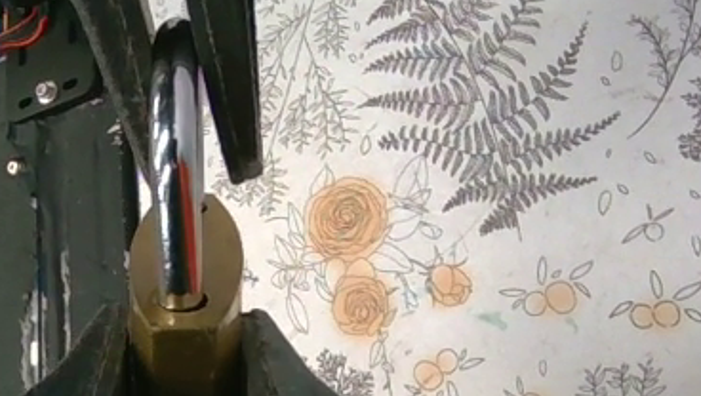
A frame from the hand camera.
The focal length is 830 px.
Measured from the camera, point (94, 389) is 97 millimetres away.
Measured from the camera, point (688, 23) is 356 millimetres away.
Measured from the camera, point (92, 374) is 102 millimetres away.
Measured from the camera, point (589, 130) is 358 millimetres away.
